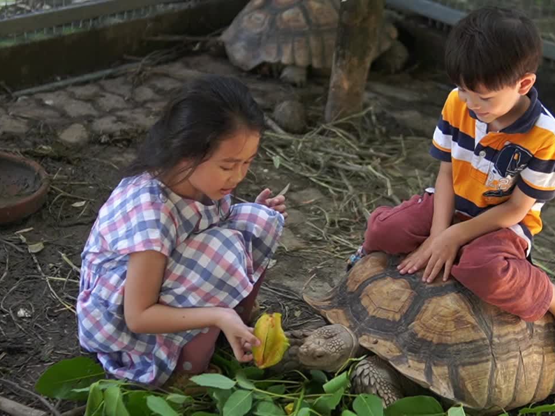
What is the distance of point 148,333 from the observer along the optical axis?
268 centimetres

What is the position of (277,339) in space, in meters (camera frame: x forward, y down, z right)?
(2.71, 0.40, 0.00)

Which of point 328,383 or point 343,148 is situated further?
point 343,148

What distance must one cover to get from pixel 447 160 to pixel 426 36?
3.60m

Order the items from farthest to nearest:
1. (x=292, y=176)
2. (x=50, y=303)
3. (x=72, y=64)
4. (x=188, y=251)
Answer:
1. (x=72, y=64)
2. (x=292, y=176)
3. (x=50, y=303)
4. (x=188, y=251)

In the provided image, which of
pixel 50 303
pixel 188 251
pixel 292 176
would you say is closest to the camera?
pixel 188 251

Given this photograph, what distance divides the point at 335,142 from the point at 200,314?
2617mm

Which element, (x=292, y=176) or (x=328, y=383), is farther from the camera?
(x=292, y=176)

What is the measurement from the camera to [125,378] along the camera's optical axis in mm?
2843

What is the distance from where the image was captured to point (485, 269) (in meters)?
2.86

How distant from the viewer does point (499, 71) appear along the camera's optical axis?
2662 millimetres

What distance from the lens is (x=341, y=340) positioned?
289 centimetres

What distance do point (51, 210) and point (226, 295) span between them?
1.66 meters

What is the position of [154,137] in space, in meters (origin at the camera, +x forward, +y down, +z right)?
(2.72, -0.22, -0.38)

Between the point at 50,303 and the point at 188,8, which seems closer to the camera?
the point at 50,303

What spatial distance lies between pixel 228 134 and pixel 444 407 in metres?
1.15

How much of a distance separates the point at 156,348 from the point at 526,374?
123cm

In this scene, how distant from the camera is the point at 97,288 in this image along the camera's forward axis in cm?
282

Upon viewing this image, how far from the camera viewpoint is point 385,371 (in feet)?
9.50

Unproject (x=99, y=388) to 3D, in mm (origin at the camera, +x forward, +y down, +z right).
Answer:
(2696, 549, -542)

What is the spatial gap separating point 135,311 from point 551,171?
141 centimetres

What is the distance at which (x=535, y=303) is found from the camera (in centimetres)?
296

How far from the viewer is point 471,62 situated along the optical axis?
2648 mm
